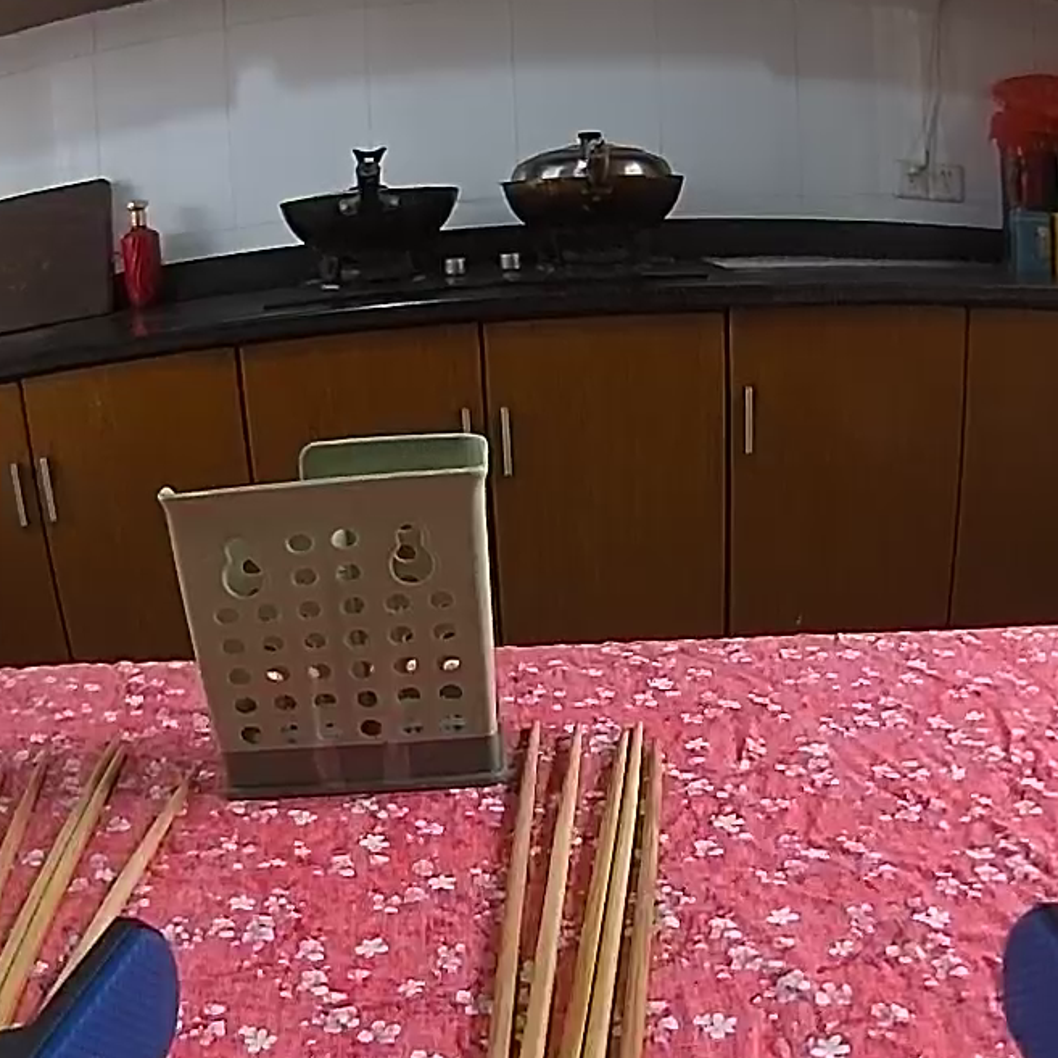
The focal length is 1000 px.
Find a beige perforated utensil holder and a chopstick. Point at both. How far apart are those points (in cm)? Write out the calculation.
Beige perforated utensil holder: at (338, 611), depth ≈ 38.8 cm
Chopstick: at (527, 807), depth ≈ 40.1 cm
Gap in the image plane ≈ 10.9 cm
Depth gap = 40.1 − 38.8 = 1.3 cm
Total distance = √(gap in the image plane² + depth gap²) = √(10.9² + 1.3²) = 11.0 cm
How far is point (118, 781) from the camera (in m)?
0.431
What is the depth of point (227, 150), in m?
1.747
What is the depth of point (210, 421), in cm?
142.3
